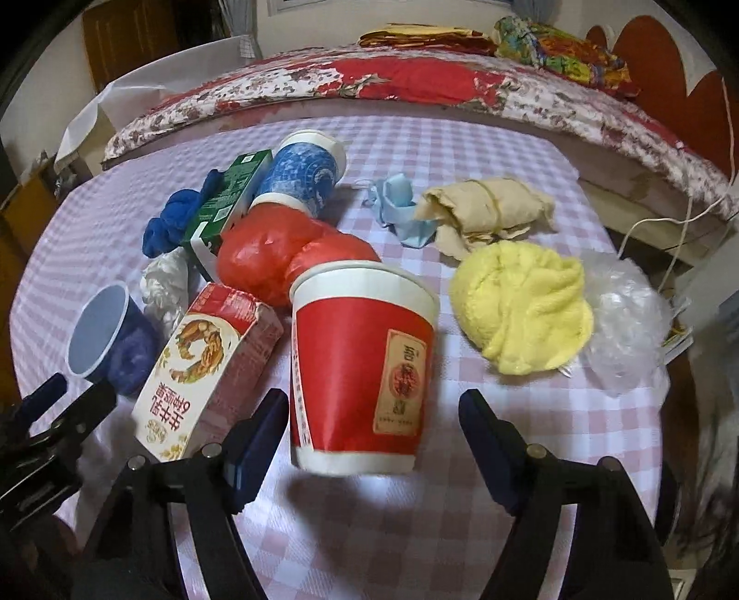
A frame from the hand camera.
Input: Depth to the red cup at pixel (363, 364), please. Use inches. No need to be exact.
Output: 4
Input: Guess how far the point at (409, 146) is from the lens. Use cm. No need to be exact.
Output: 31
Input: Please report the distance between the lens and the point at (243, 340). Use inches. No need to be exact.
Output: 6
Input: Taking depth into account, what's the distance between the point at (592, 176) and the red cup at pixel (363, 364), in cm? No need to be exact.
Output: 60
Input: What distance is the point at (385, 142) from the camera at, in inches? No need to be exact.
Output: 12
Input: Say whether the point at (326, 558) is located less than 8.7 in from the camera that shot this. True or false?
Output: True.
